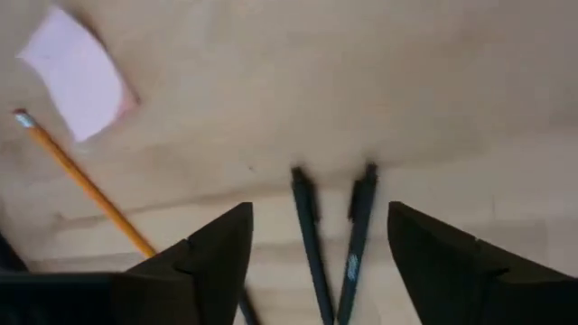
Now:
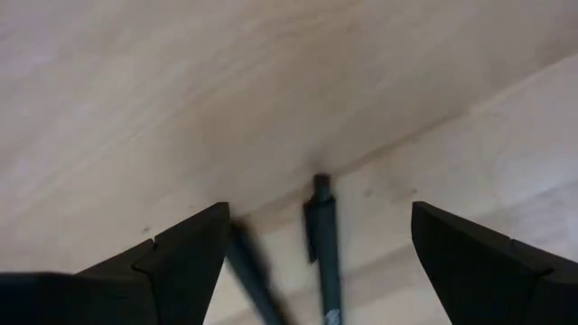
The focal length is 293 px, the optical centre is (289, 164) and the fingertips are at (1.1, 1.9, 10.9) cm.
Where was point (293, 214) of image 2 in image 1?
[347, 184]
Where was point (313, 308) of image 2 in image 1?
[341, 254]
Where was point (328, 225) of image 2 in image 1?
[368, 198]
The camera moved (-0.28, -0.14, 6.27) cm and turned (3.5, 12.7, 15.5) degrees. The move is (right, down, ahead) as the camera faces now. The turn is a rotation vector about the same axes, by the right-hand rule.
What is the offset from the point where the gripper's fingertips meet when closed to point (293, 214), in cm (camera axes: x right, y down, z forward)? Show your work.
Match in image 1: (347, 184)
Lens distortion: small
Without the rotation = (347, 184) rotated by (-3.5, -12.7, -15.5) degrees = (288, 194)
Parallax in y = 194 − 214 = -20 px
Pixels from centre = 194 − 164 = 30 px
Depth = (focal length × move down − pixels from centre × move ahead) / parallax = (293 × (-0.14) − 30 × 6.27) / (-20) = (-41.02 − 188.1) / (-20) = -229.12 / (-20) = 11.5 cm
Right of the camera = (x − centre x) × depth / focal length = (293 − 289) × 11.5 / 293 = 0.2 cm
Down from the camera = (y − centre y) × depth / focal length = (214 − 164) × 11.5 / 293 = 2.0 cm
From the fingertips = (right, down, depth) − fingertips = (0.2, 2.0, 11.5) − (1.1, 1.9, 10.9) = (-0.9, 0.1, 0.6) cm
Between the fingers? yes
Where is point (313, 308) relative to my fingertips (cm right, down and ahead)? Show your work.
Match in image 1: (341, 254)
Lens distortion: small
Without the rotation = (341, 254) rotated by (-3.5, -12.7, -15.5) degrees = (301, 263)
Parallax in y = 263 − 308 = -45 px
Pixels from centre = 263 − 164 = 99 px
Depth = (focal length × move down − pixels from centre × move ahead) / parallax = (293 × (-0.14) − 99 × 6.27) / (-45) = (-41.02 − 620.73) / (-45) = -661.75 / (-45) = 14.7 cm
Right of the camera = (x − centre x) × depth / focal length = (313 − 289) × 14.7 / 293 = 1.2 cm
Down from the camera = (y − centre y) × depth / focal length = (308 − 164) × 14.7 / 293 = 7.2 cm
From the fingertips = (right, down, depth) − fingertips = (1.2, 7.2, 14.7) − (1.1, 1.9, 10.9) = (0.1, 5.3, 3.8) cm
Between the fingers? no
